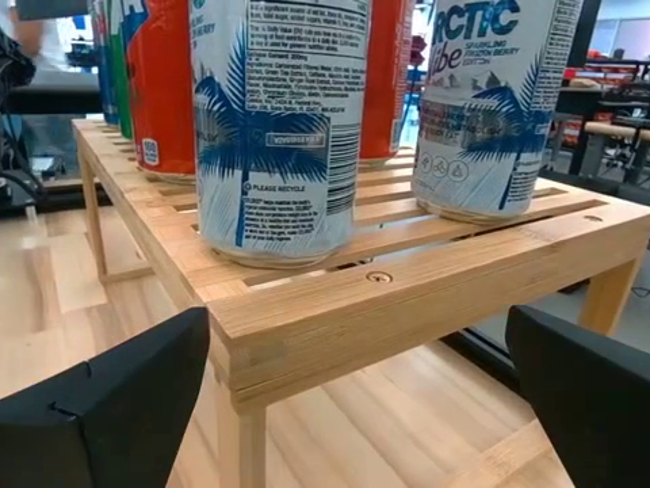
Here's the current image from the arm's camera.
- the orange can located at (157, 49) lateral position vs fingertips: left: 8.6 cm
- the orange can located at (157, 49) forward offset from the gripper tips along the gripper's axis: 12.5 cm
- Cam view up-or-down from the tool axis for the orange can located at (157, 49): up
